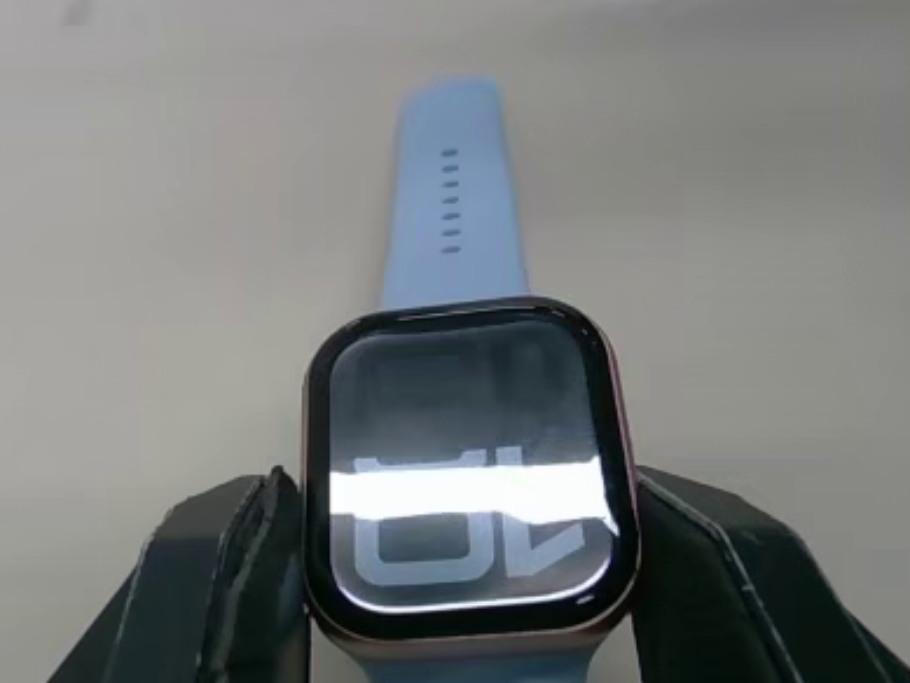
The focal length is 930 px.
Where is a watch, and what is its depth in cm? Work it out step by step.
Location: (469, 536)
Opposite edges: (302, 539), (637, 539)
Apparent size = 637 - 302 = 335 px
Actual size ≈ 3.3 cm
Depth = focal length × actual size / apparent size = 930 × 3.3 / 335 = 9.2 cm
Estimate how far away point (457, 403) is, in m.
0.103
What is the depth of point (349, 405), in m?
0.105
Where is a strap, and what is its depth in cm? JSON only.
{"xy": [455, 249], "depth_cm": 14.5}
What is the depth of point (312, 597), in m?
0.093
